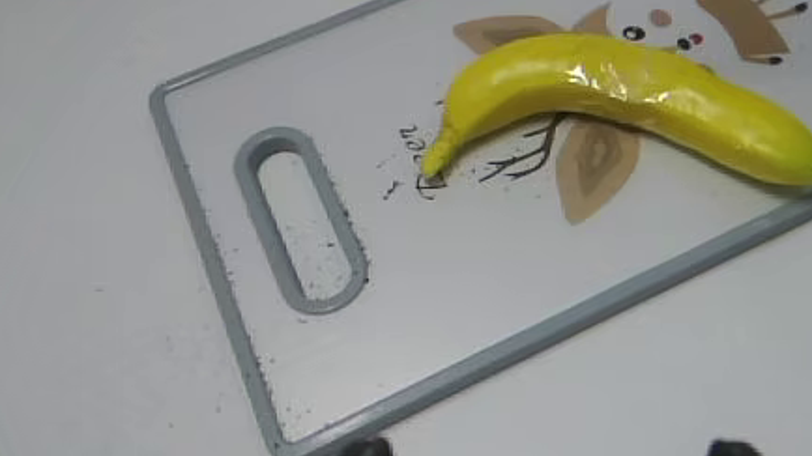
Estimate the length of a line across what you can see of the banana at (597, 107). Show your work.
True size ≈ 15.3 cm
Opposite edges: (443, 104), (790, 112)
Size in the image = sqrt((790 - 443)^2 + (112 - 104)^2) = 347 px
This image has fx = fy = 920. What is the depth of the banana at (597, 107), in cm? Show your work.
Distance from the camera = focal length * true size / size in the image = 920 * 15.3 / 347 = 40.6 cm
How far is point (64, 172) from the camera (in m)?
0.456
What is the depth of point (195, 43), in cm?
49.1
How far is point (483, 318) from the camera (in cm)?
38.8
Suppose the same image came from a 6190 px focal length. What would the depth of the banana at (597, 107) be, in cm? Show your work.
Distance from the camera = focal length * true size / size in the image = 6190 * 15.3 / 347 = 272.9 cm
